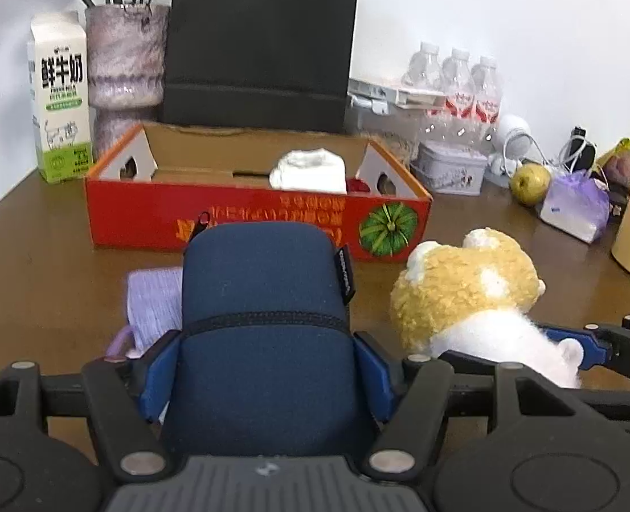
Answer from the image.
Input: Which is nearer to the camera, would you say: the folded lilac towel at <152, 304> or the milk carton at <58, 105>?
Output: The folded lilac towel.
Input: Tell which is farther away: the surface at <464, 48> or the white cloth at <307, 170>.
Output: The surface at <464, 48>.
Input: I need to know which is nearer the camera, the surface at <117, 242> or the navy blue zip pouch at <265, 311>.
Output: The navy blue zip pouch at <265, 311>.
Input: How far into the scene is the surface at <354, 231>, counting from the camera? No need to be exact. Write numbers in words.
Output: Sixteen inches.
Input: Guess how far the green apple at <530, 185> is from the lens. No need to be exact. Write numbers in words.
Output: Twenty-five inches.
Input: How far does the tin at <451, 169> lie from the point of view of this shot? No need to be exact. Write numbers in words.
Output: Twenty-five inches.
